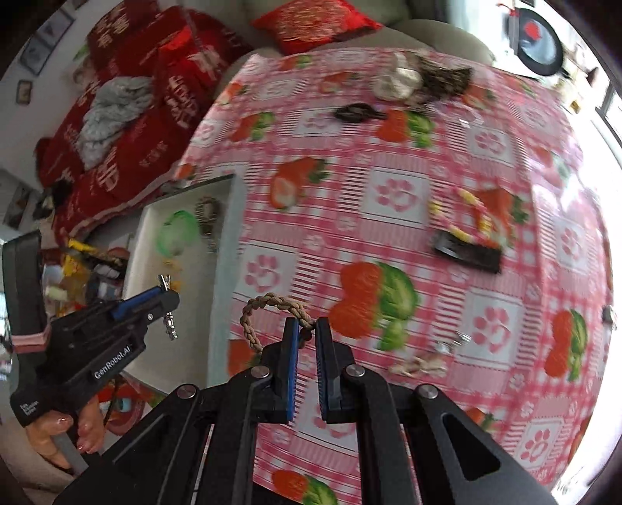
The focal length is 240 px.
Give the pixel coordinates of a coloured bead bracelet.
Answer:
[470,214]

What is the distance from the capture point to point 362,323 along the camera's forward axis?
221 millimetres

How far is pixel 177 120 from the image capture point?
0.793 m

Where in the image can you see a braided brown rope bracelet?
[259, 315]

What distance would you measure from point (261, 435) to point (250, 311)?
180 millimetres

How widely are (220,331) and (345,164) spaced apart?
24.9 centimetres

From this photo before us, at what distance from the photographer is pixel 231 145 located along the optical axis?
1.209 feet

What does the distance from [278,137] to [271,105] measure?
109mm

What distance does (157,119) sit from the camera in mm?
812

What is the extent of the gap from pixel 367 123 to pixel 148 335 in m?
0.455

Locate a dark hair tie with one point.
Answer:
(356, 113)

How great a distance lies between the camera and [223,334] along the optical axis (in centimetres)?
25.2

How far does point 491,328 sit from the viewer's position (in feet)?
0.573

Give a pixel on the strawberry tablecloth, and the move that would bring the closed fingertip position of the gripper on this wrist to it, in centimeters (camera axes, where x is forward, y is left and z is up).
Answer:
(389, 241), offset (10.6, -8.6, 6.1)

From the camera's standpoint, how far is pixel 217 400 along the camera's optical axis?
6.4cm

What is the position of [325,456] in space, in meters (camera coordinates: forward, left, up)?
(0.189, -0.022, -0.198)

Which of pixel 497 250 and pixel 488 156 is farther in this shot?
pixel 488 156

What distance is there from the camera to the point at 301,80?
0.380 metres

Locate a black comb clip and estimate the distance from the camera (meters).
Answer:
[467, 253], 0.199 meters

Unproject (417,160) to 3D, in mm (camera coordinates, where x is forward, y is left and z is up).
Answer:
(250, -138, 129)

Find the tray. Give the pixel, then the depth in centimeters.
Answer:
[148,233], 35.9 centimeters

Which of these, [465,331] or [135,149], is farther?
[135,149]

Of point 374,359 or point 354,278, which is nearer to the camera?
point 374,359
